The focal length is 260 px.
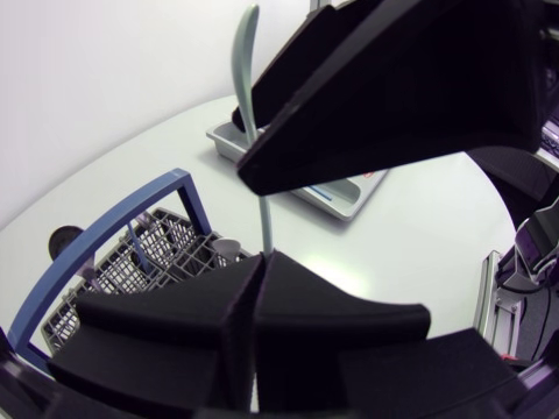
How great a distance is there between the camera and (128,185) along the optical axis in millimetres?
503

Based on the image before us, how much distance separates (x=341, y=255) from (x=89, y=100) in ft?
2.19

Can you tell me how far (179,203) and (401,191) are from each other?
450 millimetres

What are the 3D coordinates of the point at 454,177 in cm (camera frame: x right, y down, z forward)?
(44.9, -7.4, 56.6)

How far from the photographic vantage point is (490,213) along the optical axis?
0.48m

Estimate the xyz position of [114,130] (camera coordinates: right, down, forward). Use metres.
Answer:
(-0.452, -0.207, 0.598)

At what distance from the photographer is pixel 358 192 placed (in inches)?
18.64

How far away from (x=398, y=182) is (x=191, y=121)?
0.57 metres

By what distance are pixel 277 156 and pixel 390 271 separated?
1.267 ft

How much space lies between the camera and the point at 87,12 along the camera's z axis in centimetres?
34.9

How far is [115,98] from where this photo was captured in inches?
21.74

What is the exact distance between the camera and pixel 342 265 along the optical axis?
393 mm

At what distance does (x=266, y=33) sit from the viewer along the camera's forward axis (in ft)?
2.87

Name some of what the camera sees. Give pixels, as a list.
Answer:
- handle (263, 227)

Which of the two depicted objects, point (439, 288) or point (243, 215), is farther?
point (243, 215)

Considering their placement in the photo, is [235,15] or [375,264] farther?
[235,15]

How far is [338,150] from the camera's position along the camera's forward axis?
0.198 ft

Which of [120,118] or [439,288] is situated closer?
[439,288]
